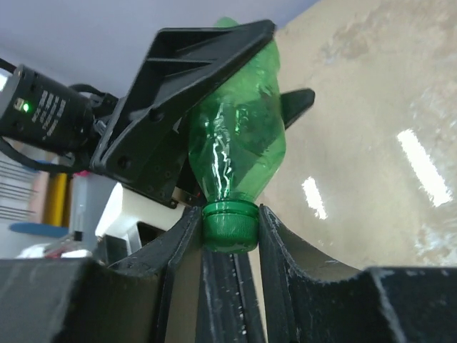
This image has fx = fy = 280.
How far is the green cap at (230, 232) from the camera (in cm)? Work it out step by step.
Actual size ≈ 2.5 cm
Endpoints: (230, 201), (230, 252)
Size in pixels = 252 - 201 = 51 px
Depth = focal length * actual size / size in pixels = 280 * 2.5 / 51 = 13.7 cm
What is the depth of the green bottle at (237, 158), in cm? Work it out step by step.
Actual size ≈ 9.9 cm
Endpoints: (231, 77), (245, 251)
Size in pixels = sqrt((245 - 231)^2 + (251 - 77)^2) = 175 px
Depth = focal length * actual size / size in pixels = 280 * 9.9 / 175 = 15.8 cm
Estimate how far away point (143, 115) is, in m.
0.159
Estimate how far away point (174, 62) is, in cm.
17.3
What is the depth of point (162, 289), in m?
0.063
